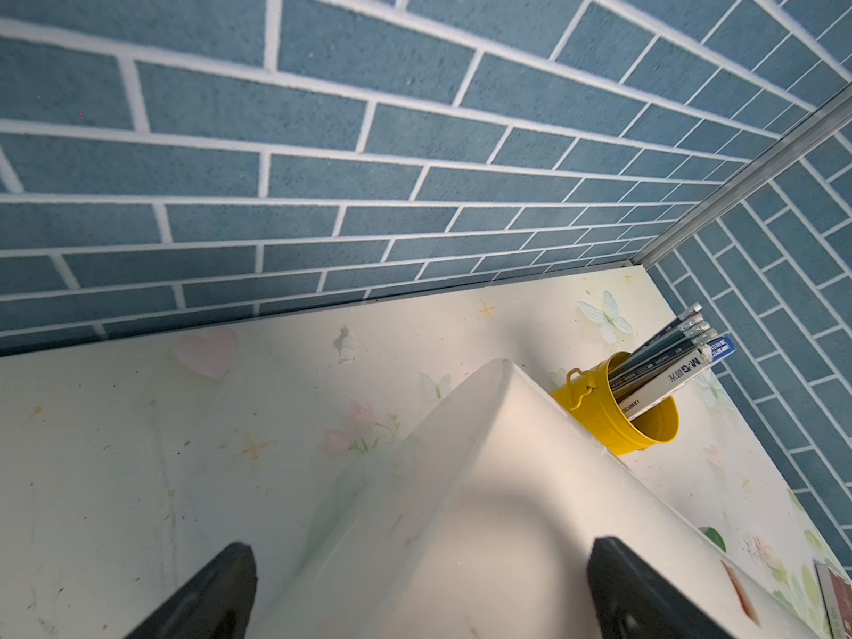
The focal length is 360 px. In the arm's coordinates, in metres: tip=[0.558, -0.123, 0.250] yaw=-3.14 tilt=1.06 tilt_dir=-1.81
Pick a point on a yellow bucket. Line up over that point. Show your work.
Yellow bucket: pixel (584, 395)
Spot straight below the gripper: (422, 545)
Offset right in the image ≈ 0.252 m
Offset up in the image ≈ 0.143 m
Image right, in the arm's axes = (cos(yaw), sin(yaw)) = (cos(-3.14), sin(-3.14)) = (-1.000, -0.002)
Image up, in the arm's axes = (-sin(yaw), cos(yaw)) = (0.002, -1.000)
Move = offset right × image right + offset up × image up = 0.252 × (-1.000, -0.002) + 0.143 × (0.002, -1.000) = (-0.252, -0.144) m
Target = tip + move = (0.558, -0.123) + (-0.252, -0.144) = (0.306, -0.267) m
Distance to move = √((-0.252)² + (-0.144)²) = 0.290 m
Lined up before the move (within 0.02 m)? 0.290 ≥ 0.02, so no
